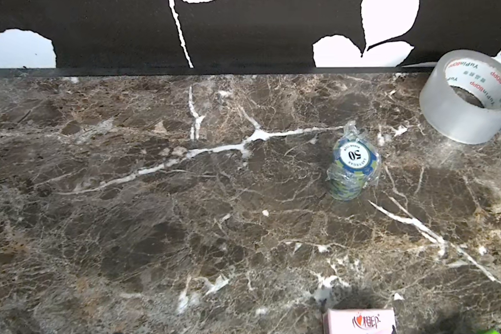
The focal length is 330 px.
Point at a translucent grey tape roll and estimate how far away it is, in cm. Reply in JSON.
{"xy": [470, 71], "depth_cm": 40.4}
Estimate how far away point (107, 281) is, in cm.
26.4
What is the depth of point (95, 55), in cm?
38.5
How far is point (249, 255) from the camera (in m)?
0.287
